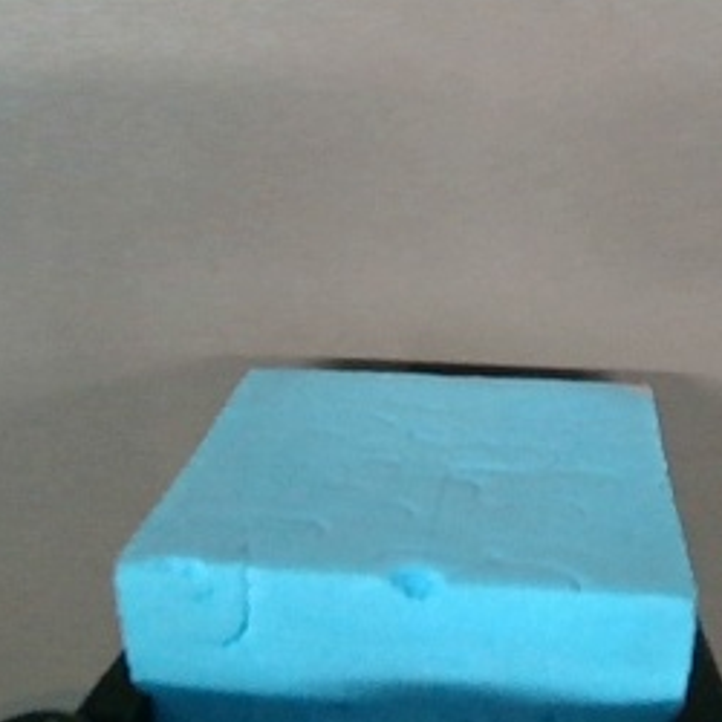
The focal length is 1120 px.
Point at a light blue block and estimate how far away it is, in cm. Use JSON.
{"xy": [411, 593], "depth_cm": 11.3}
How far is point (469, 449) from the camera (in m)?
0.141
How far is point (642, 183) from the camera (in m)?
0.175
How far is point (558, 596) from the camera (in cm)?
11.2
